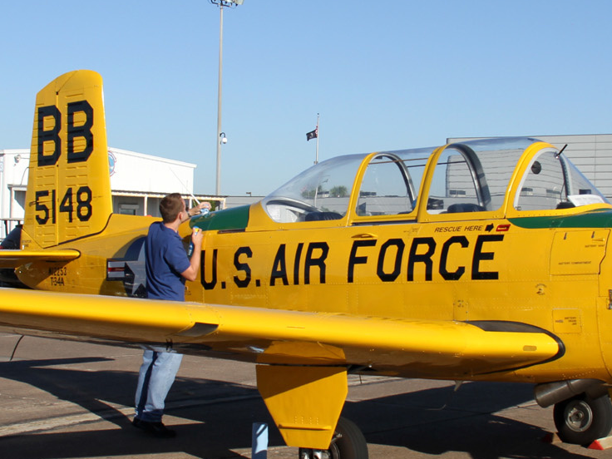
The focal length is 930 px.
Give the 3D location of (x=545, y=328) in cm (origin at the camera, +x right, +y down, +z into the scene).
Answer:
(137, 56, 528)

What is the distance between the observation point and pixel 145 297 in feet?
24.9

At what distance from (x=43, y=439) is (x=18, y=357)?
5136 millimetres

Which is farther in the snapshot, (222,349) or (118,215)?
(118,215)

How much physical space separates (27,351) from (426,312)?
7981 mm

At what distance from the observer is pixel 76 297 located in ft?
15.1

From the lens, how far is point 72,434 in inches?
276

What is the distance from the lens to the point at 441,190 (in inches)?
234

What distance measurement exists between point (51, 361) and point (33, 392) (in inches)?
99.4

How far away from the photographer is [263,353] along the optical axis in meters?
5.27

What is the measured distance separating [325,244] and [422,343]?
1.66 m

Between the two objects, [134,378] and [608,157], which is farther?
[608,157]

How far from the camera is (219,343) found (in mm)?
4949

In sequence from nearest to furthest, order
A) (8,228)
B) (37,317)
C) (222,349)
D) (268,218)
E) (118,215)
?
1. (37,317)
2. (222,349)
3. (268,218)
4. (118,215)
5. (8,228)

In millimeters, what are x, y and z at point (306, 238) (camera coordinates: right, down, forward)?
(5, 62, 6446)

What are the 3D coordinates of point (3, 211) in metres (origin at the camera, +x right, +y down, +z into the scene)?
(-10.79, -0.62, 33.90)

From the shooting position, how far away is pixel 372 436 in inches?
279

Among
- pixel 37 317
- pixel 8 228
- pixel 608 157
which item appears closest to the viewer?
pixel 37 317

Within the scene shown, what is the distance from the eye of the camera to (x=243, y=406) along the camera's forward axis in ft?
27.8

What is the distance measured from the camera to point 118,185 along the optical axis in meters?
39.3

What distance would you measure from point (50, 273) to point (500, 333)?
195 inches

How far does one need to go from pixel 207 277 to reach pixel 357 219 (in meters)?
1.53

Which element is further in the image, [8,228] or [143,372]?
[8,228]
